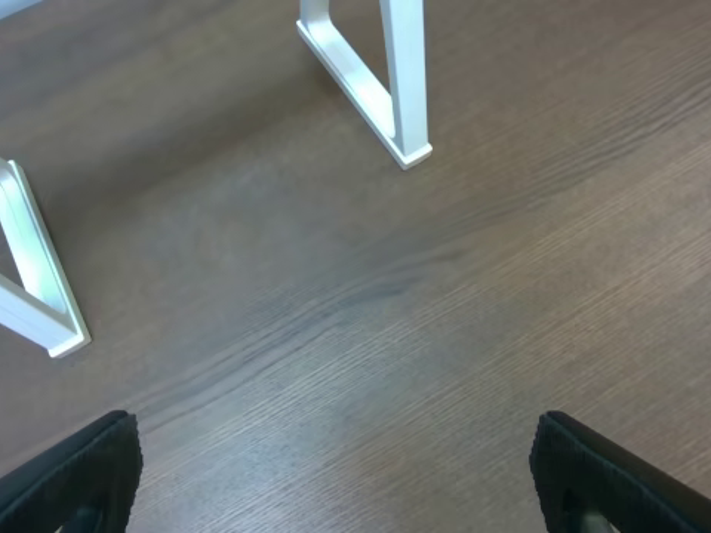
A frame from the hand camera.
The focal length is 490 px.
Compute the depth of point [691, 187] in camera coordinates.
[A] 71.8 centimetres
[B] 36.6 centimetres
B
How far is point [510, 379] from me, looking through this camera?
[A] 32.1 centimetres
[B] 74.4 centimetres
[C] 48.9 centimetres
A
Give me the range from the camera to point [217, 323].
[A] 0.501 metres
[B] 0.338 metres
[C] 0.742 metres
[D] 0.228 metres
B
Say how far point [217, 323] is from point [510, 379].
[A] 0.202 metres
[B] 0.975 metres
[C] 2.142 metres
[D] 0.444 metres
A
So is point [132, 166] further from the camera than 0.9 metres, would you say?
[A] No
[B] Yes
A
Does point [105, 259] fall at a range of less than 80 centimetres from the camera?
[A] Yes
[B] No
A
